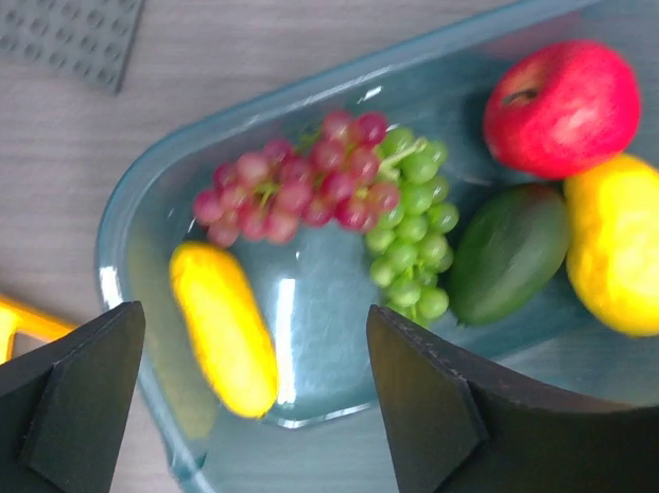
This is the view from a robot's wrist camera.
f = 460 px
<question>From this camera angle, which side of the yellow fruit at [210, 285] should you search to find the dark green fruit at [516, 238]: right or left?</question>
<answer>Right</answer>
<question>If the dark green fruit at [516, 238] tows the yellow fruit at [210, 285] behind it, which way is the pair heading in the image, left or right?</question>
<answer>Right</answer>
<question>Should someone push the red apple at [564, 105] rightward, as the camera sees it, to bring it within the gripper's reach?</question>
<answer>No</answer>
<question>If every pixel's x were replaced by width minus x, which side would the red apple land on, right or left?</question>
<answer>Left</answer>
